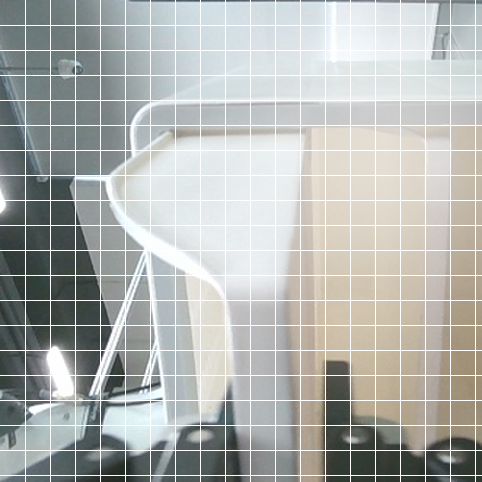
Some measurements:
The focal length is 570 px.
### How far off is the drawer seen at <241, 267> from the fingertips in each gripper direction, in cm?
left by 0.7 cm; up by 5.2 cm; back by 4.3 cm

